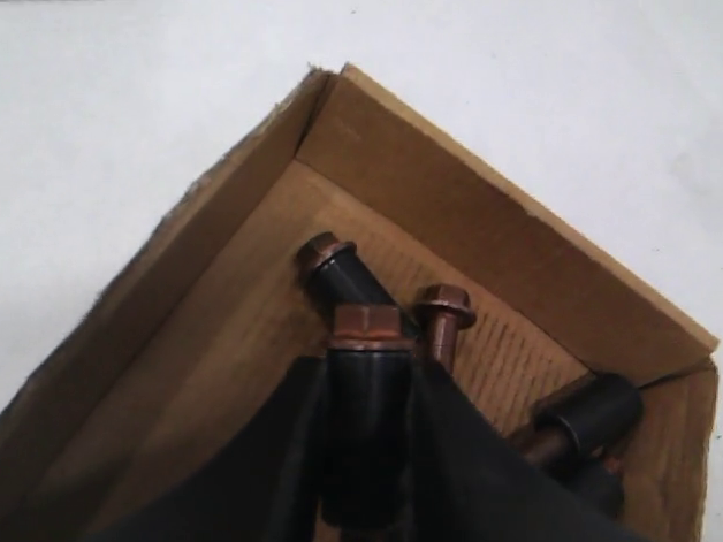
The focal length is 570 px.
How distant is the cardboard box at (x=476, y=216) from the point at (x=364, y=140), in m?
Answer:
0.041 m.
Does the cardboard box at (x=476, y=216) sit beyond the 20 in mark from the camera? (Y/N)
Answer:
N.
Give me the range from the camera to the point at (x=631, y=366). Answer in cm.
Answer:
19.3 cm.
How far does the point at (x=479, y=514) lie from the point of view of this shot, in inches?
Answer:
2.6 in.
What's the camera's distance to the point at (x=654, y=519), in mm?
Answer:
166 mm.
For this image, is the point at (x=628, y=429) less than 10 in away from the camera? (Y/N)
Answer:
Y.
